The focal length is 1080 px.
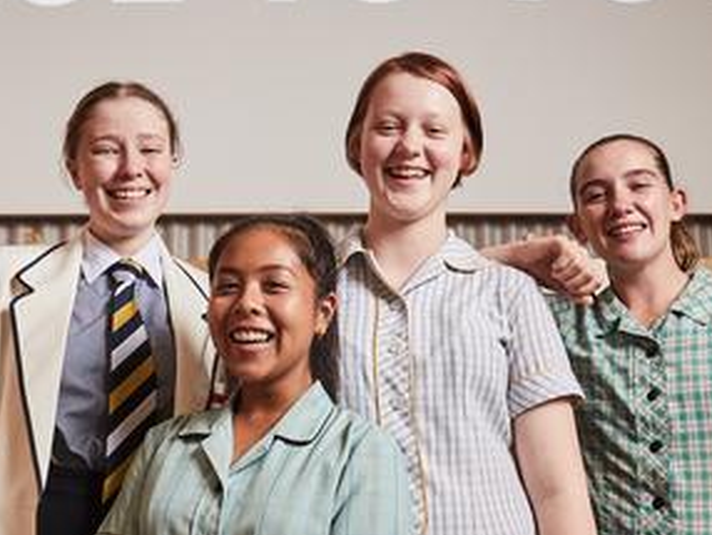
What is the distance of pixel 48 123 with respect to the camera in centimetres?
302

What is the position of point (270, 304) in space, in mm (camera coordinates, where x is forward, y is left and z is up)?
(1352, 109, -47)

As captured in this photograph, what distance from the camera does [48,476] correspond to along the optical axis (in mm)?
1419

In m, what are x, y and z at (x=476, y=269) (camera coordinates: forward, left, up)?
(1.55, -0.17, -0.01)

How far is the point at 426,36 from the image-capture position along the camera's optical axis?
3.16m

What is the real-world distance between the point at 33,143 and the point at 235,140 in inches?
22.5

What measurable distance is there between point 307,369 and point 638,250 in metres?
0.62

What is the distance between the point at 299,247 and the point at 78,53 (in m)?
1.88

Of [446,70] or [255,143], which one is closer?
[446,70]

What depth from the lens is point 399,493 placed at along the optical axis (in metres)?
1.28

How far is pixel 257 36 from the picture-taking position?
311 centimetres

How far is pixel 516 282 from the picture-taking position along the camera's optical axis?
1.55m

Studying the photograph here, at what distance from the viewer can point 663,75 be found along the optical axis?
319 cm

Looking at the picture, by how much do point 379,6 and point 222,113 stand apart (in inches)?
21.5

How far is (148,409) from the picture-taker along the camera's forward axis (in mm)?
1506

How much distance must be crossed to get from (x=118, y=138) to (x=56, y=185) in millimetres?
1496

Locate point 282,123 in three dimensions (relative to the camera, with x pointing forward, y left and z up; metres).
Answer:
(3.07, 0.21, 0.40)

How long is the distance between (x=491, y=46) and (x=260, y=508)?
218 centimetres

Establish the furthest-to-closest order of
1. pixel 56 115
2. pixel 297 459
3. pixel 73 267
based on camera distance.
pixel 56 115 > pixel 73 267 > pixel 297 459

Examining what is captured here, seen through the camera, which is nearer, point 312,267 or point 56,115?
point 312,267

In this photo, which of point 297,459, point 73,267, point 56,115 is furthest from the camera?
point 56,115

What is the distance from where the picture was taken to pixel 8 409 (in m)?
1.44
